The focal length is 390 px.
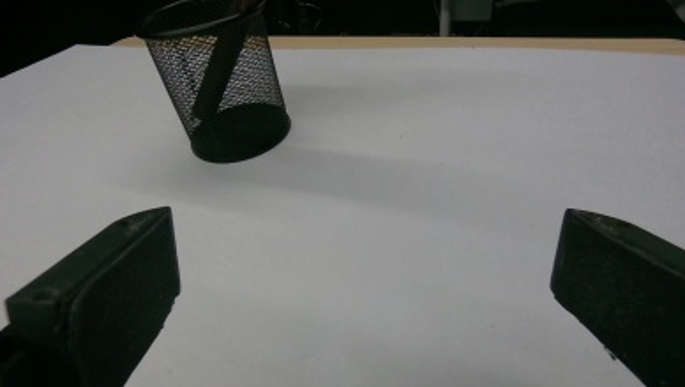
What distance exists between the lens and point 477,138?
27.1 cm

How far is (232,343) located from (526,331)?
13.0 cm

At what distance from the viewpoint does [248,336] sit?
6.95 inches

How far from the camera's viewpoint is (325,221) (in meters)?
0.228

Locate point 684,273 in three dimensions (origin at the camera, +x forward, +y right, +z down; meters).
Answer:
(0.064, 0.055, 0.013)

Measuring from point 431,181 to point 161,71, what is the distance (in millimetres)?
192

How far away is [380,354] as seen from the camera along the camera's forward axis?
16.3cm

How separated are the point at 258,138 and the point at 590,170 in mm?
218

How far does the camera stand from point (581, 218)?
8.1cm

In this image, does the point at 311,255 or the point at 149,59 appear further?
the point at 149,59

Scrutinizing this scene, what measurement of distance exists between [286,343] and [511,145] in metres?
0.192

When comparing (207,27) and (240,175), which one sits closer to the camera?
(207,27)

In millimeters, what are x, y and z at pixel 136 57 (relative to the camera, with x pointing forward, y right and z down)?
(506, -277, -183)

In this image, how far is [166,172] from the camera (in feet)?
0.949

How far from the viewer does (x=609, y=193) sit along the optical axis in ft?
0.712

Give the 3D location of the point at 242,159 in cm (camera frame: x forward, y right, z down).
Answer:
(28.7, -7.5, -2.5)

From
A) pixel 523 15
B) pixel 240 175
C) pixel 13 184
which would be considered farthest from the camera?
pixel 523 15

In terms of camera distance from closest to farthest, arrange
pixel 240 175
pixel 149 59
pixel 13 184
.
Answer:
pixel 240 175
pixel 13 184
pixel 149 59

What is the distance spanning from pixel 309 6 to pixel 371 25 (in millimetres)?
331

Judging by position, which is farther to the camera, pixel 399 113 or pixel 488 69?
pixel 488 69

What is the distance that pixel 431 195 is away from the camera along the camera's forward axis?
0.234 meters

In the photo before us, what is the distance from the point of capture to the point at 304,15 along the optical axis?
1.876m

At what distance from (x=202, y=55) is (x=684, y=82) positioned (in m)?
0.343
